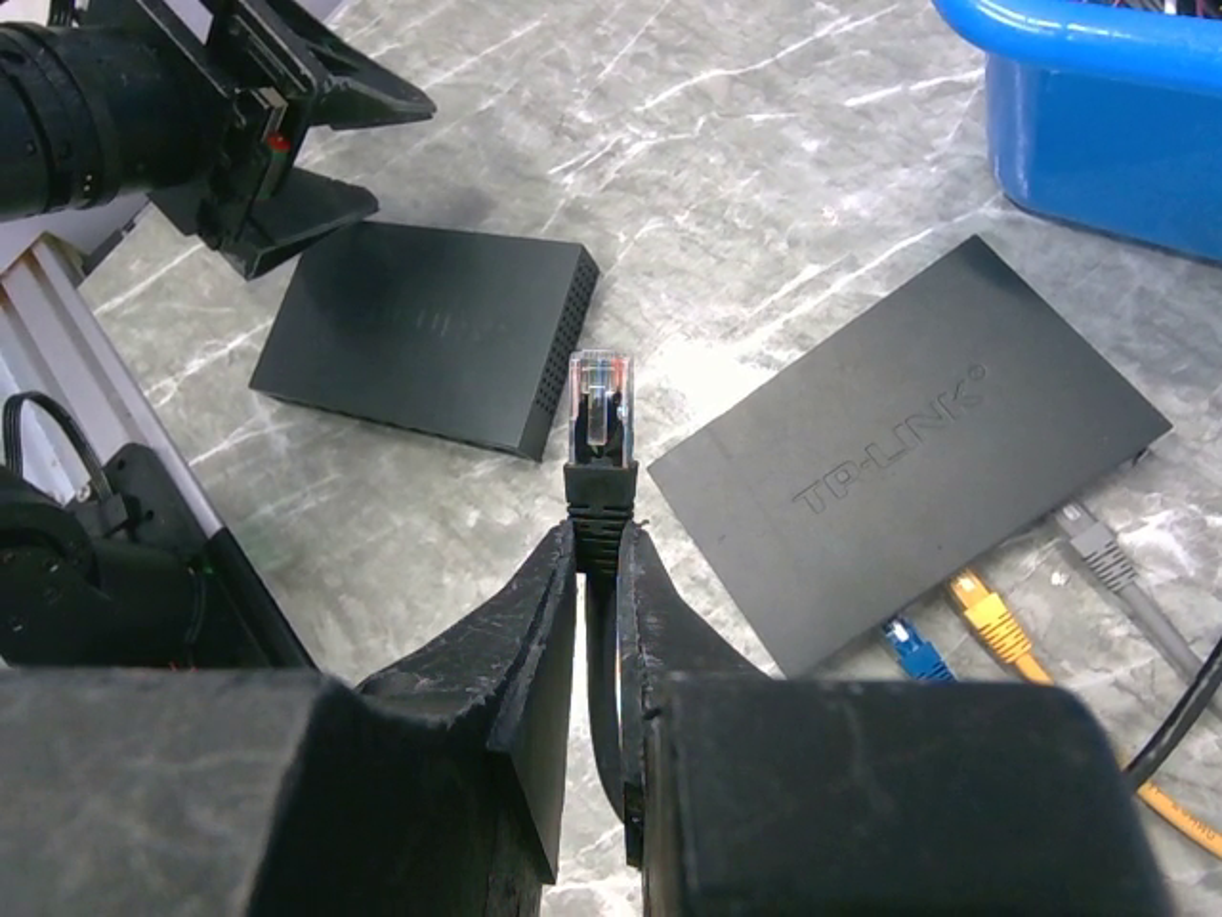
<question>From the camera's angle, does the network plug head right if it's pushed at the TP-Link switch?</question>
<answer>yes</answer>
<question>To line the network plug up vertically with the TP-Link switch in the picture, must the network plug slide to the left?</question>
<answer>no</answer>
